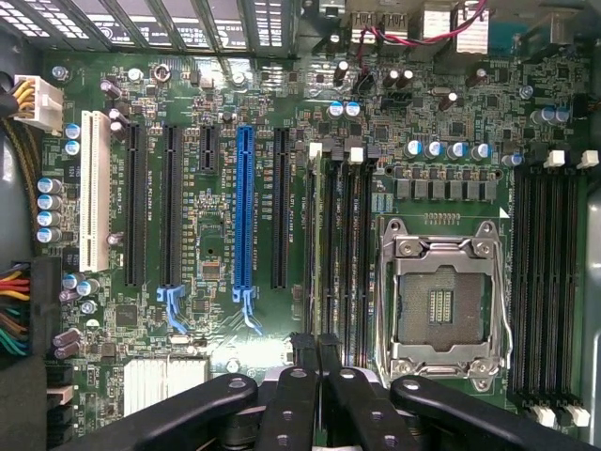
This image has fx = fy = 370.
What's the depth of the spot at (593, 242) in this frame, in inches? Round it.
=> 9 inches.
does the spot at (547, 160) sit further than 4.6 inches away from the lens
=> Yes.
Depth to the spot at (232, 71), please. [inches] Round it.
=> 8 inches.
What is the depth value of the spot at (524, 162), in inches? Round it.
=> 9 inches.
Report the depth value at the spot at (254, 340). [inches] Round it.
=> 9 inches.
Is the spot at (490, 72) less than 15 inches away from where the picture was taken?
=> Yes.
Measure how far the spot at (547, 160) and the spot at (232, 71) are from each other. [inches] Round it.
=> 7 inches.
